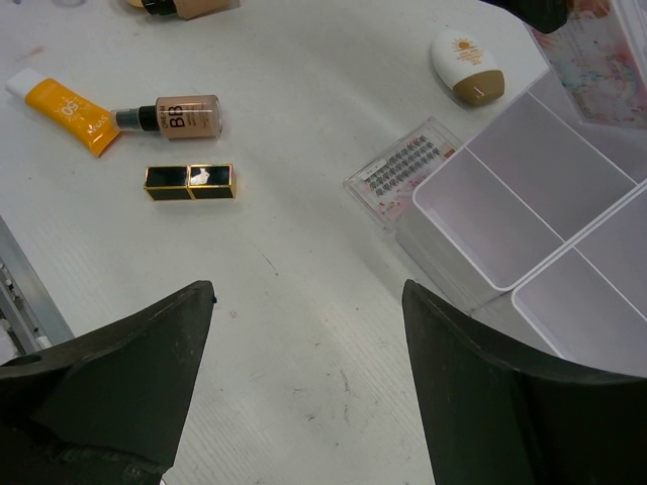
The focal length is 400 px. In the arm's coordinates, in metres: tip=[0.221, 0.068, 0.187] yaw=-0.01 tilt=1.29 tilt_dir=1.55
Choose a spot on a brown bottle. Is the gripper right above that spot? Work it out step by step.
Brown bottle: pixel (180, 116)
Going straight down, the gripper lands at: (302, 357)
Error right in the image ≈ -0.114 m
Error up in the image ≈ 0.201 m
Image right, in the arm's axes = (cos(yaw), sin(yaw)) = (cos(-0.01), sin(-0.01)) = (1.000, -0.010)
Image up, in the arm's axes = (-sin(yaw), cos(yaw)) = (0.010, 1.000)
Move = error right * image right + error up * image up = -0.114 * (1.000, -0.010) + 0.201 * (0.010, 1.000) = (-0.112, 0.202) m
New position = tip + move = (0.221, 0.068) + (-0.112, 0.202) = (0.109, 0.270) m
Length of the move = sqrt((-0.112)^2 + 0.202^2) = 0.231 m
Lined up (within 0.02 m)? 0.231 >= 0.02, so no
